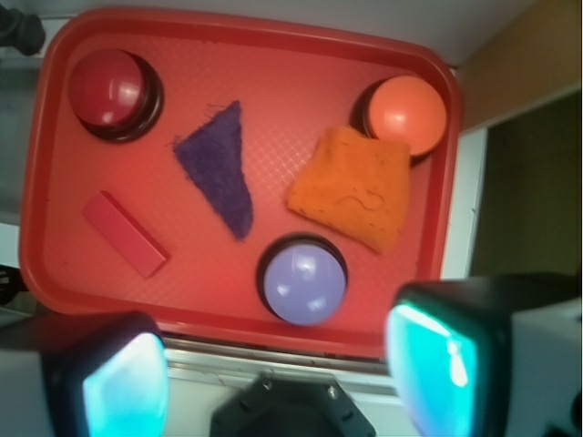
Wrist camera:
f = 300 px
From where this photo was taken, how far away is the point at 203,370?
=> 11.7 in
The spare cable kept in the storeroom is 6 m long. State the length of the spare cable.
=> 6 m
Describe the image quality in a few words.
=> Slightly soft and grainy
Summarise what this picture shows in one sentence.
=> A red tray seen from above holds three dome-shaped buttons, a red block, and purple and orange pieces of cloth, with gripper parts visible at the bottom edge.
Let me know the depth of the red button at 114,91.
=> 10.3 in
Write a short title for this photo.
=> Buttons and cloths on a tray
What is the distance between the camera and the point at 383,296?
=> 11.8 in
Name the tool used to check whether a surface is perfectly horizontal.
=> A spirit level
